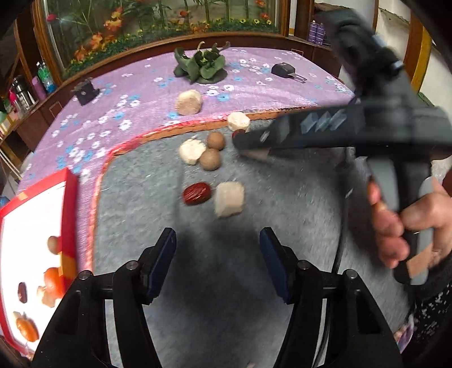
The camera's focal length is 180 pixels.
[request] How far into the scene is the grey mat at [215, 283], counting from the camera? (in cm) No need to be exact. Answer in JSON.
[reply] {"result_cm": 12}
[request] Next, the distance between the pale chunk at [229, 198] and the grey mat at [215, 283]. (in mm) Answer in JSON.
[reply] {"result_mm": 70}
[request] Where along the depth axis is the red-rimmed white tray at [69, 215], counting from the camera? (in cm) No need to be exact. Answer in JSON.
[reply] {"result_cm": 15}
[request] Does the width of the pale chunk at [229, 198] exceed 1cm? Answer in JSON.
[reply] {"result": true}
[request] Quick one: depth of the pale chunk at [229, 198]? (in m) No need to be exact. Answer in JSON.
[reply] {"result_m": 0.14}
